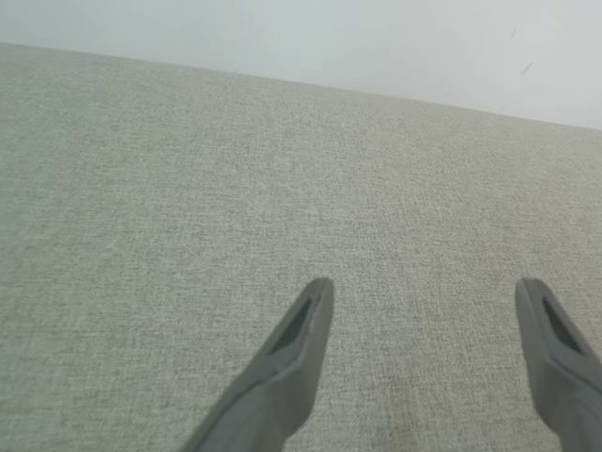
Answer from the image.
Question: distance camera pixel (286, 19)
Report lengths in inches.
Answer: 19.1 inches

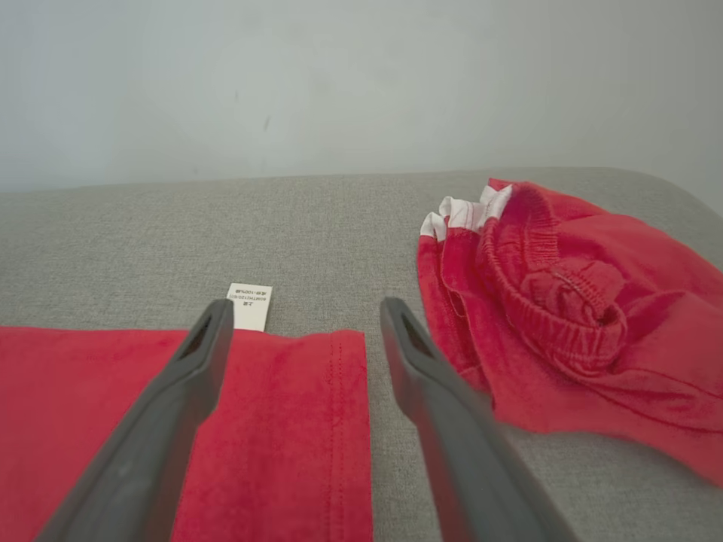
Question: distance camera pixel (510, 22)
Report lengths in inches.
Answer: 15.4 inches

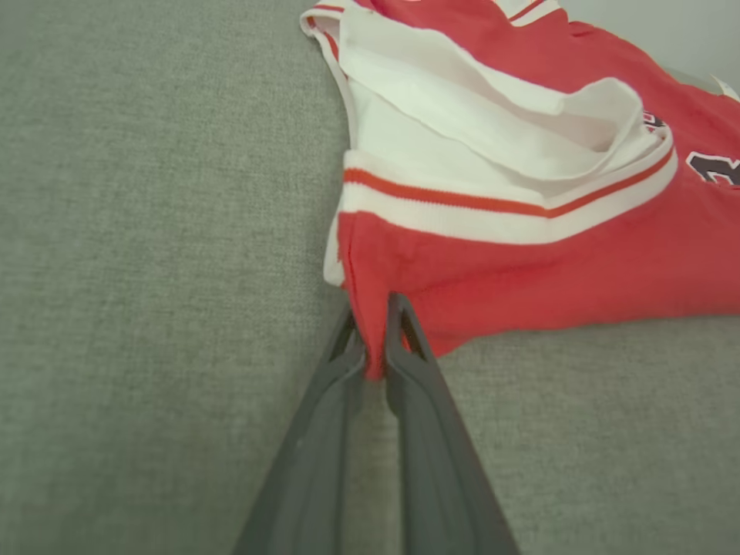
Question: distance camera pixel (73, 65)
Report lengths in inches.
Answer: 5.0 inches

